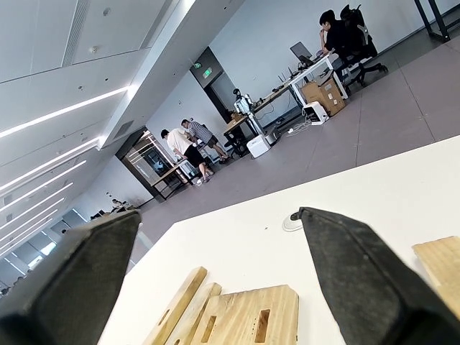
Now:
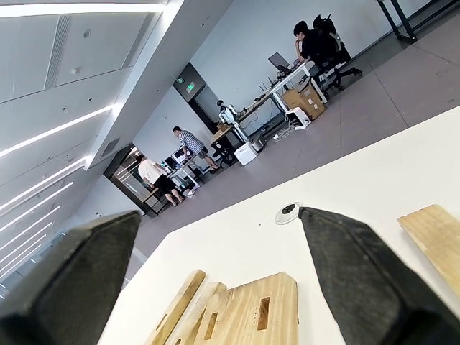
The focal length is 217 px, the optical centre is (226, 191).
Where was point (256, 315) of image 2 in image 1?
[255, 326]
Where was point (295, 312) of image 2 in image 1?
[295, 328]
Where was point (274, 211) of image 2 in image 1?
[282, 216]
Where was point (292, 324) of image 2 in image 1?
[291, 341]
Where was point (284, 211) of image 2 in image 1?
[292, 217]
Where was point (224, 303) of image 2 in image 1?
[223, 308]
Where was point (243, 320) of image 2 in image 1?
[241, 329]
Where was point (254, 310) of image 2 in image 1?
[253, 320]
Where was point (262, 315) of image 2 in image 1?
[261, 327]
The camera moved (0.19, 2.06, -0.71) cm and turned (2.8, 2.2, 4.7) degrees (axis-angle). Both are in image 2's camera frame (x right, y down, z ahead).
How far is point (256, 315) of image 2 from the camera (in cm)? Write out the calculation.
Match in image 1: (255, 326)
Lens distortion: small
With the camera's turn undone = (255, 326) rotated by (-2.8, -2.2, -4.7) degrees = (259, 338)
Disparity in y = 338 - 315 = 23 px
Pixels from centre = 338 - 191 = 147 px
Depth = (focal length * move down - pixels from centre * move ahead) / disparity = (217 * 2.06 - 147 * (-0.71)) / 23 = (447.02 - (-104.37)) / 23 = 551.39 / 23 = 24.0 cm
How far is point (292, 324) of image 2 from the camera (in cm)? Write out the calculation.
Match in image 1: (291, 341)
Lens distortion: small
With the camera's turn undone = (291, 341) rotated by (-2.8, -2.2, -4.7) degrees = (297, 350)
Disparity in y = 350 - 324 = 26 px
Pixels from centre = 350 - 191 = 159 px
Depth = (focal length * move down - pixels from centre * move ahead) / disparity = (217 * 2.06 - 159 * (-0.71)) / 26 = (447.02 - (-112.89)) / 26 = 559.91 / 26 = 21.5 cm
